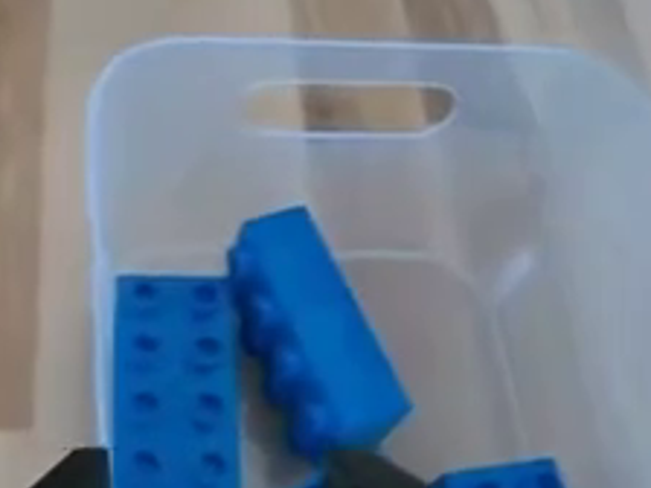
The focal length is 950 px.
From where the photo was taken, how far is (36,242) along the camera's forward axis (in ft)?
0.903

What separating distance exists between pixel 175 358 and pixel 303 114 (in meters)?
0.119

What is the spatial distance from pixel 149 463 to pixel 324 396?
4.6 cm

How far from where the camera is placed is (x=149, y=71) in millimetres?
226

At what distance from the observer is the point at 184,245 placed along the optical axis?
0.288 meters

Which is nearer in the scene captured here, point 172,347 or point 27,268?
point 172,347

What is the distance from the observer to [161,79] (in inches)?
9.07

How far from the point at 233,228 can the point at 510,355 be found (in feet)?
0.302

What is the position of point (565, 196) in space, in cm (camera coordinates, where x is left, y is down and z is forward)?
(-7.7, -1.5, 33.8)

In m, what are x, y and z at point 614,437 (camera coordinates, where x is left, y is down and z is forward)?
(-0.083, 0.058, 0.295)

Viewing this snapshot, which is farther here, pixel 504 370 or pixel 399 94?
pixel 399 94

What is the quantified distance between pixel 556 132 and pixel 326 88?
0.078 meters

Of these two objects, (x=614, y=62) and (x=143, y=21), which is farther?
(x=614, y=62)

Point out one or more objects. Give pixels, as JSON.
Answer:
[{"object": "clear tray", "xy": [143, 91]}]

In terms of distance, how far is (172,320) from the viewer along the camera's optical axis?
24.7 centimetres

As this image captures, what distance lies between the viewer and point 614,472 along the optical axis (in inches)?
11.38

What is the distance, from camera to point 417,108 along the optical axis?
34.4cm

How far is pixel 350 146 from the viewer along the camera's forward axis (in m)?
0.327
